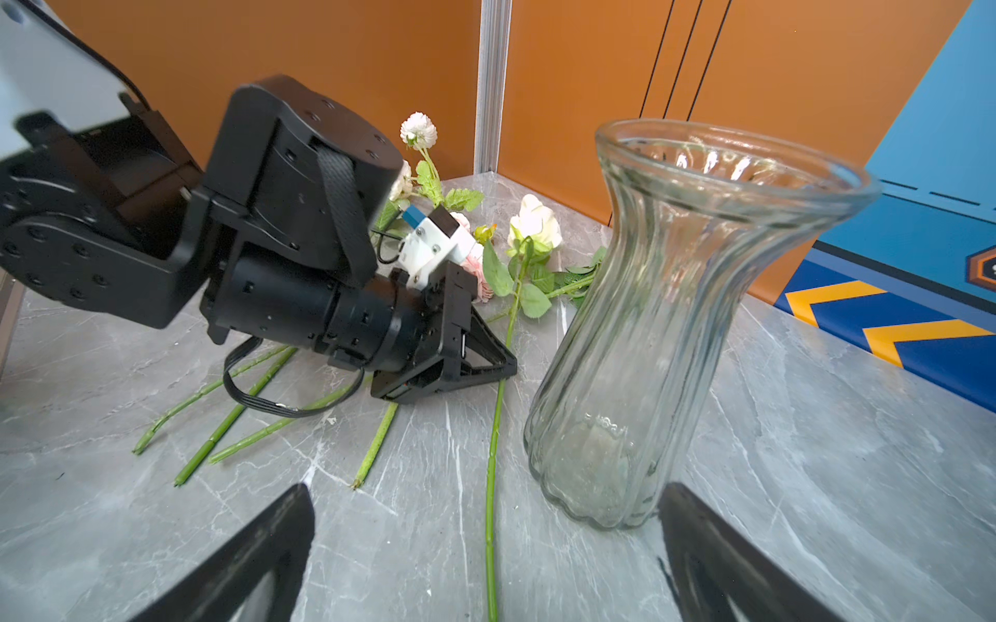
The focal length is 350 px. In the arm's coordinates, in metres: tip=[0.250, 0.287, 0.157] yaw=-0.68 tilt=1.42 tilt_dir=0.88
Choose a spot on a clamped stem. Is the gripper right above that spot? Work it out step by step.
Clamped stem: pixel (494, 457)
Going straight down, the gripper lands: below the image
Error right in the image ≈ 0.019 m
Error up in the image ≈ 0.103 m
Image right, in the arm's axes = (cos(yaw), sin(yaw)) = (cos(-0.68), sin(-0.68)) = (0.778, -0.629)
Image up, in the arm's axes = (-sin(yaw), cos(yaw)) = (0.629, 0.778)
Move = error right · image right + error up · image up = 0.019 · (0.778, -0.629) + 0.103 · (0.629, 0.778) = (0.080, 0.068) m
Goal = tip + move = (0.250, 0.287) + (0.080, 0.068) = (0.330, 0.355) m
Length of the move = √(0.080² + 0.068²) = 0.105 m
Lined up (within 0.02 m)? 0.105 ≥ 0.02, so no
